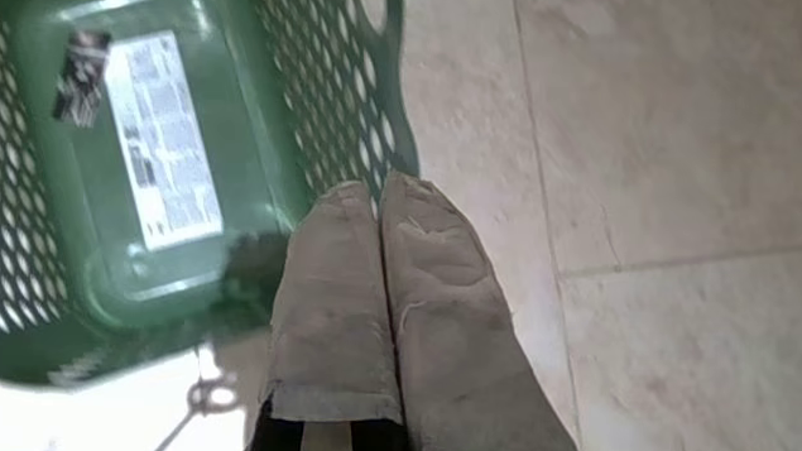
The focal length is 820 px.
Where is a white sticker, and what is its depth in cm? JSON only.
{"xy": [145, 80], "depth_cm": 75.2}
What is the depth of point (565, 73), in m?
0.786
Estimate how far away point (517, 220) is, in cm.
76.2
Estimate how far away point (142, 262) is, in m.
0.726
